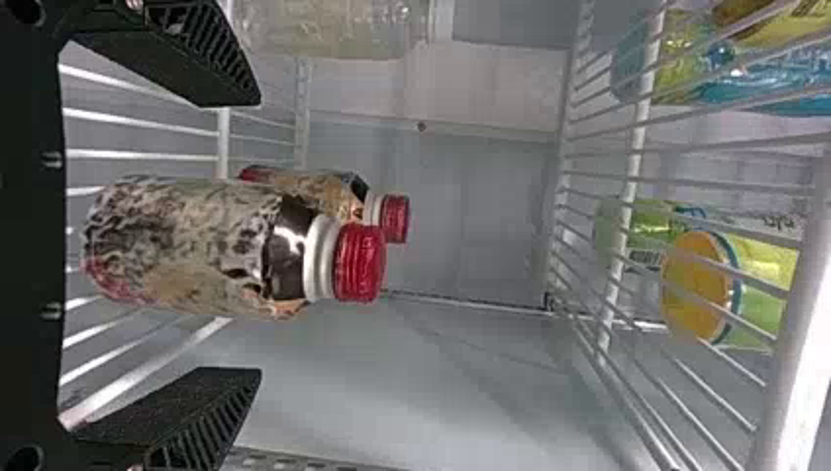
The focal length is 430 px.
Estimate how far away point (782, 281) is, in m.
0.179
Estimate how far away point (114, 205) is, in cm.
18.7
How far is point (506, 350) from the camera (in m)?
0.350
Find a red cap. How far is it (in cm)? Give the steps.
Position in the image: (361, 244)
Endpoints: (359, 224), (359, 301)
Size in pixels = 301 − 224 = 77 px
Real size ≈ 3.5 cm
Depth = focal length × real size / size in pixels = 430 × 3.5 / 77 = 19.5 cm
